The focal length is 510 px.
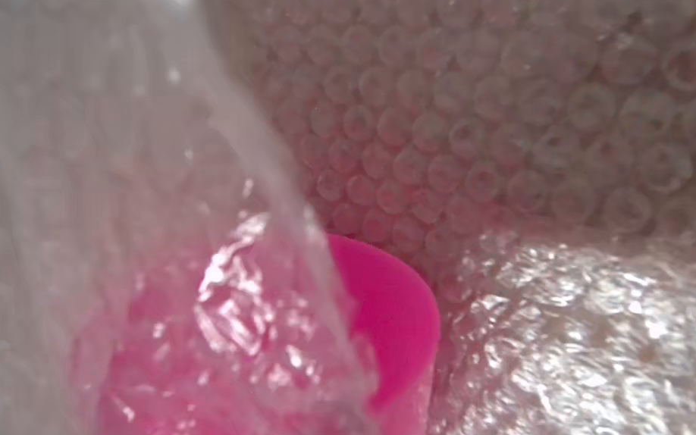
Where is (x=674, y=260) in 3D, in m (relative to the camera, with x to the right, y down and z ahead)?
(0.066, 0.008, 0.102)

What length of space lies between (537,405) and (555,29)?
8.5cm

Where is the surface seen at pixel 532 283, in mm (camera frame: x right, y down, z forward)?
(44, 15, 121)

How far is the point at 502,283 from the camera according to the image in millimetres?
125

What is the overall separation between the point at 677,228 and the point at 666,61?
0.030 meters

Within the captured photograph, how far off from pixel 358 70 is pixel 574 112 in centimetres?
5.2

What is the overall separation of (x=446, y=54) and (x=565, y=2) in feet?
0.084

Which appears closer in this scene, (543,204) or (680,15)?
(680,15)

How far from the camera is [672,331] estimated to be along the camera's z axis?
0.106 m

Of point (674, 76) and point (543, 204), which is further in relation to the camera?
point (543, 204)

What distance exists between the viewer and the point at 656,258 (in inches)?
4.09

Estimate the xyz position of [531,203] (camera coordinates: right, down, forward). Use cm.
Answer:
(4.1, -0.3, 11.5)

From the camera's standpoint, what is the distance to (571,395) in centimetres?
12.4

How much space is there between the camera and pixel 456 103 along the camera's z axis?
11.7cm

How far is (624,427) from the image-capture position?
0.119m

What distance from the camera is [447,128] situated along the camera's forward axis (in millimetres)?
120

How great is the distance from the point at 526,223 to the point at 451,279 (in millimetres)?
25

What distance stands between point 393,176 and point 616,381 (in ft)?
0.228

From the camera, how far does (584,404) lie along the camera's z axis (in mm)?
123

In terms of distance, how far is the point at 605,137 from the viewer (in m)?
0.102
